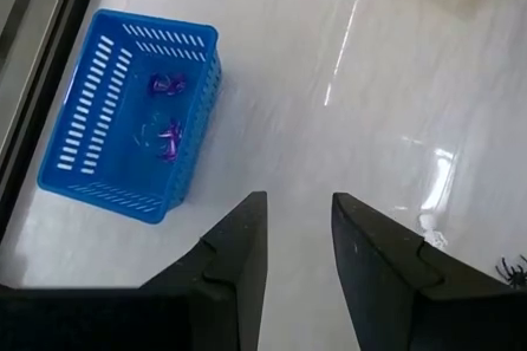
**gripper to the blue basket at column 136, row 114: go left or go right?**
Left.

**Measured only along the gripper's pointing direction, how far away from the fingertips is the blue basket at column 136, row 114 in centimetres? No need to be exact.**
24 cm.

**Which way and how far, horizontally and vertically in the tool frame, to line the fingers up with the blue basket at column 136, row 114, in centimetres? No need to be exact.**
13 cm to the left, 4 cm down.

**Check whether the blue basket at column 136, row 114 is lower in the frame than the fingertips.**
No.

